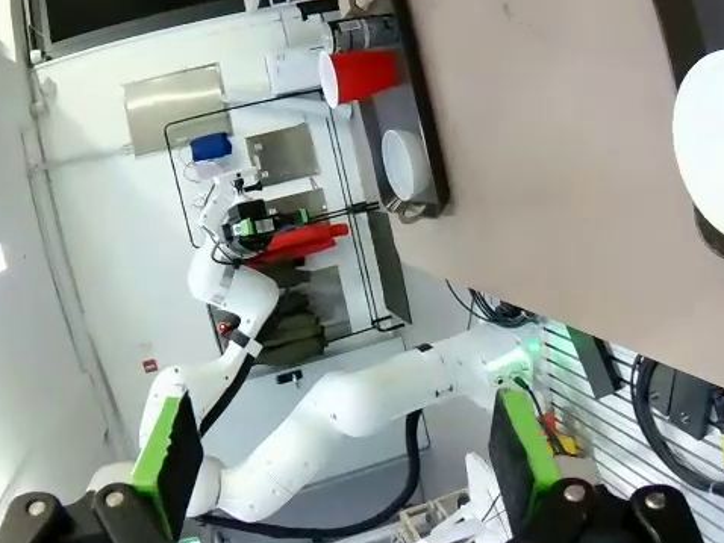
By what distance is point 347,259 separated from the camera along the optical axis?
4368 mm

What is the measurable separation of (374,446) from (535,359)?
397.6 centimetres

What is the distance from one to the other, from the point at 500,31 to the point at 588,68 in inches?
5.73

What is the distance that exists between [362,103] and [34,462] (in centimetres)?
321.7

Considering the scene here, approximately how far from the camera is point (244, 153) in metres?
3.976

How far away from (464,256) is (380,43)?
0.383 metres

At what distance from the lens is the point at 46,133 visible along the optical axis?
12.099 feet

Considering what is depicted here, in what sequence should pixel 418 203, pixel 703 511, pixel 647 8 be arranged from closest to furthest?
pixel 647 8 → pixel 703 511 → pixel 418 203

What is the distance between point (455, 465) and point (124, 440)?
2782 millimetres

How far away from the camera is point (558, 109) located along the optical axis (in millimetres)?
503

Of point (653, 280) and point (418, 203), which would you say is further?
point (418, 203)

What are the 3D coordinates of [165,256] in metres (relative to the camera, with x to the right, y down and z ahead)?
(-1.517, -0.112, 4.070)

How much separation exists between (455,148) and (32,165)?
391.7 centimetres

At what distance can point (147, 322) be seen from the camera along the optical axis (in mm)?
4148

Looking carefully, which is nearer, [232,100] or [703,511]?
[703,511]

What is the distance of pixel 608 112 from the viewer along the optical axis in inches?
17.17

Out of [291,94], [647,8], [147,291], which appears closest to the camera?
[647,8]

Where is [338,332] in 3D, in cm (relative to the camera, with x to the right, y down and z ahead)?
(-19.1, 50.0, 451.0)

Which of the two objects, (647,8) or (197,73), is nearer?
(647,8)

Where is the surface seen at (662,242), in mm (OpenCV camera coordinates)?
(254, -22, 416)

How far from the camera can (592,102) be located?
0.450 m

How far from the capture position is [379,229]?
4299mm

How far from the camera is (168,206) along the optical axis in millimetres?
3996
